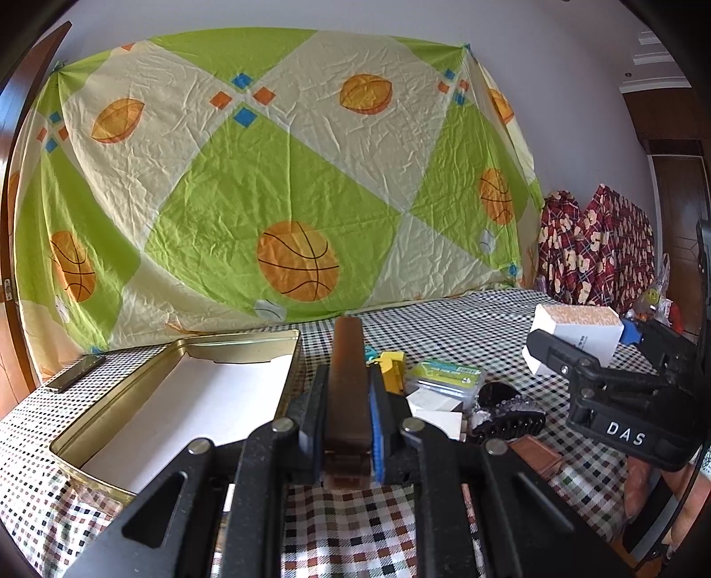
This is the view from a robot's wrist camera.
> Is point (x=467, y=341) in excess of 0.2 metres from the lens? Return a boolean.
true
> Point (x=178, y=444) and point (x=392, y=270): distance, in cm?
50.3
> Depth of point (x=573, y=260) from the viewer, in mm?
660
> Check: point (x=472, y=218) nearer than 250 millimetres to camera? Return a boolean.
false
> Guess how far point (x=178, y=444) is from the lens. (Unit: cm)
19.0
